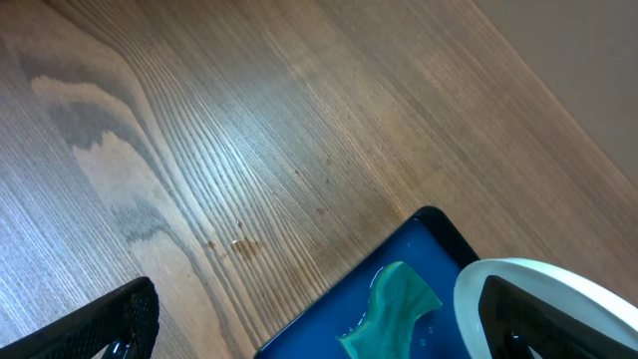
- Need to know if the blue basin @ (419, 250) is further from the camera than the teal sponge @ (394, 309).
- yes
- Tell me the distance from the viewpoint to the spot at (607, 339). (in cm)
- It's about 6.0 cm away.
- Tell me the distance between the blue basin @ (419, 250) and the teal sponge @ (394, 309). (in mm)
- About 87 mm.
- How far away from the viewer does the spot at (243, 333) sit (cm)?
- I'd estimate 33.0 cm.
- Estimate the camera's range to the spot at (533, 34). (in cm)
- Roughly 51.8 cm from the viewpoint.
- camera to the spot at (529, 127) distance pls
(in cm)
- About 51.0 cm.
